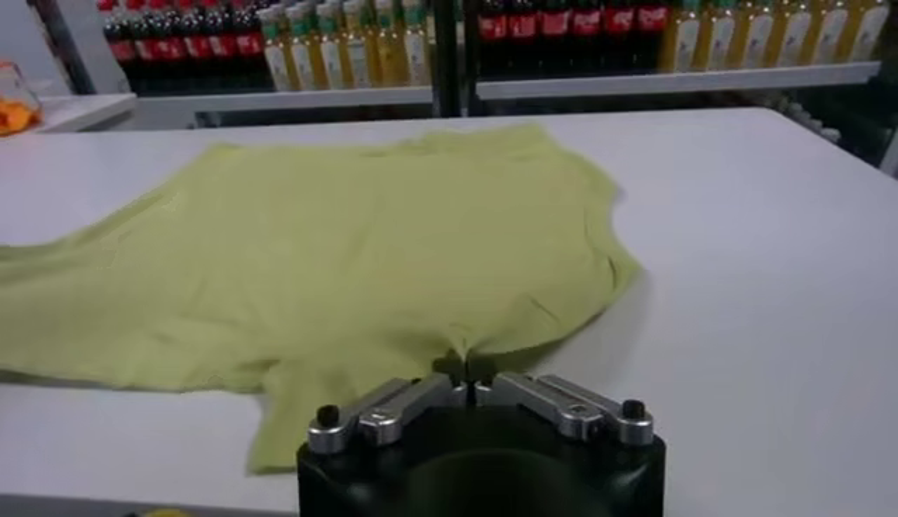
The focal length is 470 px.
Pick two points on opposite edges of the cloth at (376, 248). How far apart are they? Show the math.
Real size ~ 47.9 cm
Edges: (95, 381), (573, 155)
Size in pixels = sqrt((573 - 95)**2 + (381 - 155)**2) = 529 px
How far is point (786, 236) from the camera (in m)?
0.384
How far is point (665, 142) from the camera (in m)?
0.564
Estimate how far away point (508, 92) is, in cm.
111.5
